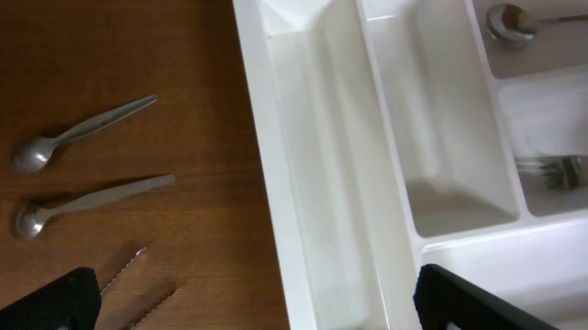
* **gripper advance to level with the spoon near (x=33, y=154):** 17 centimetres
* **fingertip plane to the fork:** 18 centimetres
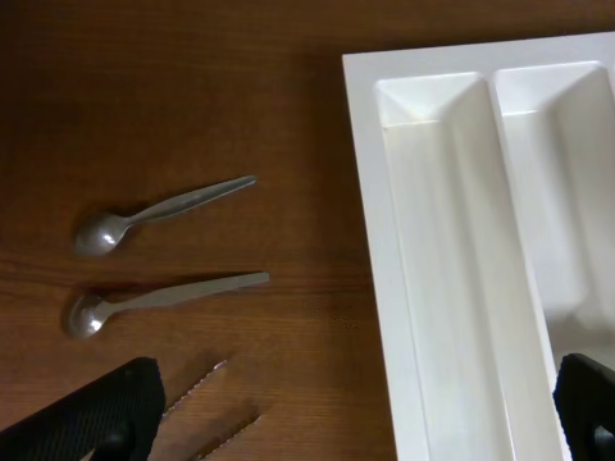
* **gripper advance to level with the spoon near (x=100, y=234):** 17 centimetres
